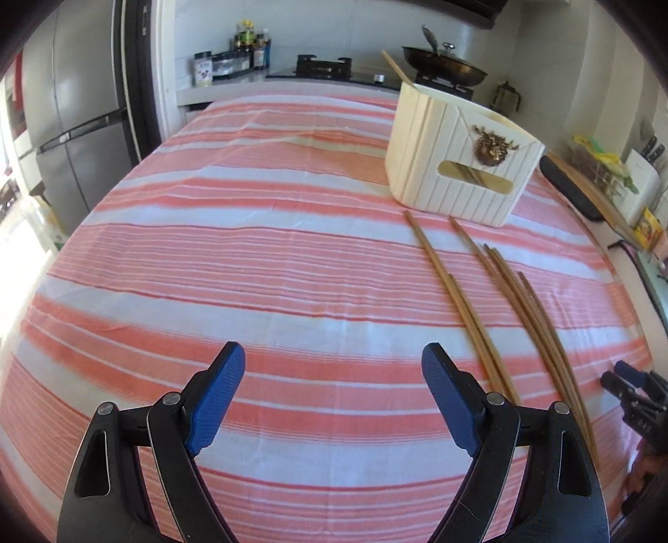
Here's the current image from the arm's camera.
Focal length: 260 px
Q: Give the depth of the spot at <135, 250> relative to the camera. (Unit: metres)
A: 0.19 metres
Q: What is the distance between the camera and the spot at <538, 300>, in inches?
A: 8 inches
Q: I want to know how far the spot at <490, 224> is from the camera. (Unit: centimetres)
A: 27 centimetres
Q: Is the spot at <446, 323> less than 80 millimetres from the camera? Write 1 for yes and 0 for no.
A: 0
